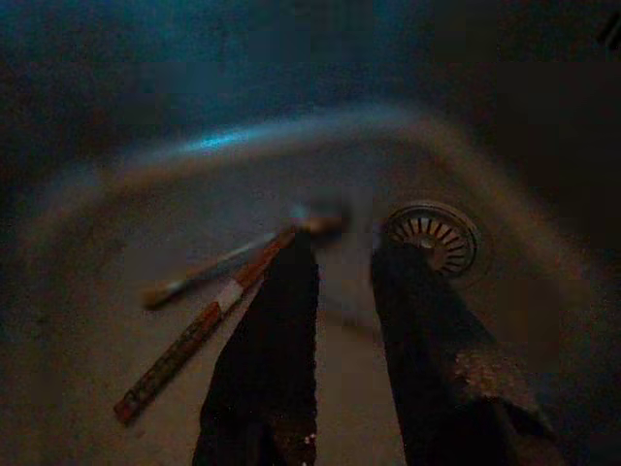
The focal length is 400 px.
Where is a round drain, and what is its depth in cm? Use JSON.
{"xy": [433, 238], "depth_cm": 35.2}
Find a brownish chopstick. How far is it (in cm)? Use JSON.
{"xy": [179, 350], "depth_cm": 28.3}
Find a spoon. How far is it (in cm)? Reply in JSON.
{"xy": [209, 271], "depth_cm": 32.2}
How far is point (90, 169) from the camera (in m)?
0.342
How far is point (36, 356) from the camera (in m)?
0.268
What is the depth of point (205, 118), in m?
0.367
